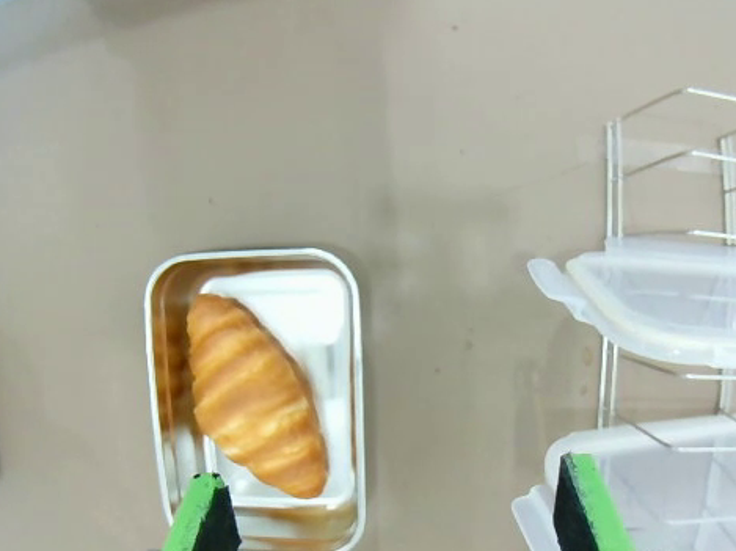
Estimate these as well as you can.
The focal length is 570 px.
In this photo, the way the lid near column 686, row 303 must go, left or right, to reach the golden croissant roll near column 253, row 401 is left.
The lid is the target; the vertical direction the golden croissant roll needs to travel in the image is up.
